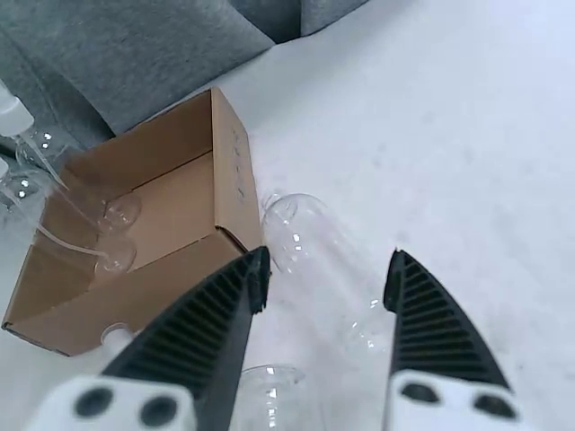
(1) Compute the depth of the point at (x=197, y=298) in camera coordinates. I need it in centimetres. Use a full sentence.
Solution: The distance from the camera to the point at (x=197, y=298) is 10.7 cm.
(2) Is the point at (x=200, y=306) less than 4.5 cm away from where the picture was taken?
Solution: No
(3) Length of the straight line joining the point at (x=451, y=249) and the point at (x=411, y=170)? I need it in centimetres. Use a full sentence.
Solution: The point at (x=451, y=249) and the point at (x=411, y=170) sit about 6.7 cm from each other.
